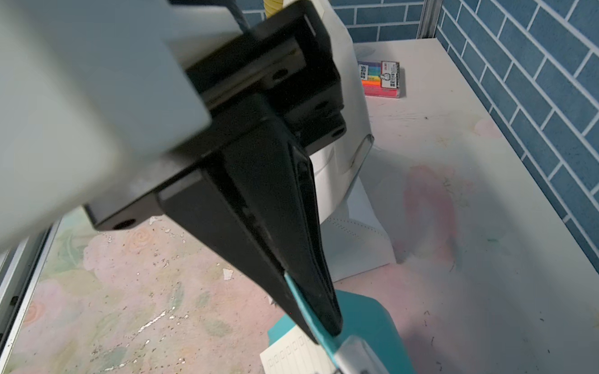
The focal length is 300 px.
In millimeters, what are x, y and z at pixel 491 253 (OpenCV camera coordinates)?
(269, 86, 390)

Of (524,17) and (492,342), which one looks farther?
(524,17)

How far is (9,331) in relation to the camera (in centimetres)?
37.3

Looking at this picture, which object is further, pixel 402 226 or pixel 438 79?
pixel 438 79

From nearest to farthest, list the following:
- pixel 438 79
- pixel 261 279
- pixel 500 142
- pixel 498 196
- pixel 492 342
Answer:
pixel 261 279, pixel 492 342, pixel 498 196, pixel 500 142, pixel 438 79

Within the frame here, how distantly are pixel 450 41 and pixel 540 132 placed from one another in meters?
0.34

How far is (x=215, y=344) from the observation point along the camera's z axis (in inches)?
13.42

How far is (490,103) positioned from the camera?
576 millimetres

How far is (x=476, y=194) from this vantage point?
1.490 ft

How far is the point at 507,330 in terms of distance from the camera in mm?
326

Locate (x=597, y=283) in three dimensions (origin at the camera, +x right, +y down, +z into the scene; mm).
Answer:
(398, 119, 351)

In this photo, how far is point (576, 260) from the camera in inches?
14.71

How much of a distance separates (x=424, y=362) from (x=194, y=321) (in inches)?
10.50

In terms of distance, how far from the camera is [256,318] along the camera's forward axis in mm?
355

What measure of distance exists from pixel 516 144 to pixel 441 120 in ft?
0.45

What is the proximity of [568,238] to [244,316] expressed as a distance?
1.523ft

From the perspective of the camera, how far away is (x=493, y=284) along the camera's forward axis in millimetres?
362

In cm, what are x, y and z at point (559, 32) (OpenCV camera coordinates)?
(37.1, -20.5, 41.2)

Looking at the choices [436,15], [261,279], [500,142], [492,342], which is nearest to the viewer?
[261,279]

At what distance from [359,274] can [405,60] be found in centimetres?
51.9

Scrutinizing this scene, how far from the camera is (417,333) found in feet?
1.09

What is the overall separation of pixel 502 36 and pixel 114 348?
0.73 metres

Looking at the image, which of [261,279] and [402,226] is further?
[402,226]
